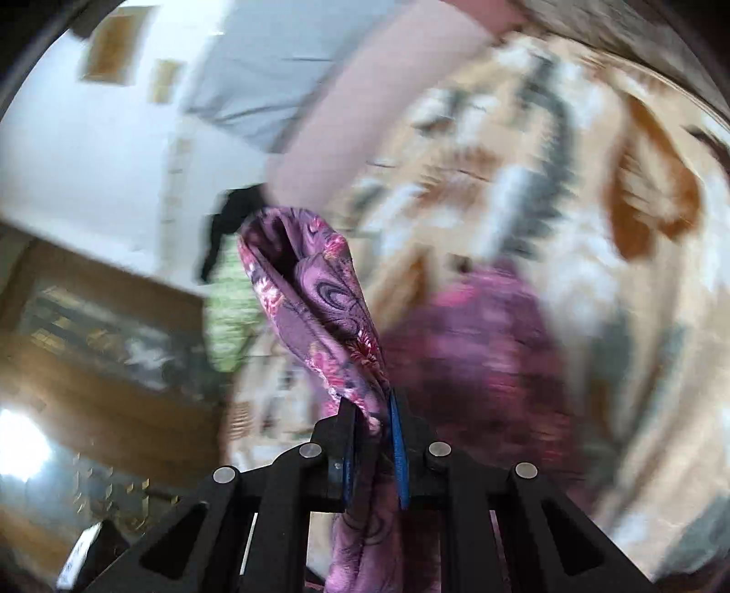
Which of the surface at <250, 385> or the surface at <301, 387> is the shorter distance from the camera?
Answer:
the surface at <301, 387>
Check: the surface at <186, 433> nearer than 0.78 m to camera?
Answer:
no
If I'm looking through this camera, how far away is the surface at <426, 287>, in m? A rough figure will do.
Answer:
0.30 m
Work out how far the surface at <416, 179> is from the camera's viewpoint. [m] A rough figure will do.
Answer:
0.39 m
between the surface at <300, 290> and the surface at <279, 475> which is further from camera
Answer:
the surface at <300, 290>
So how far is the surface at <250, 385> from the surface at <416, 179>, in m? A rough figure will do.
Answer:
0.72 m
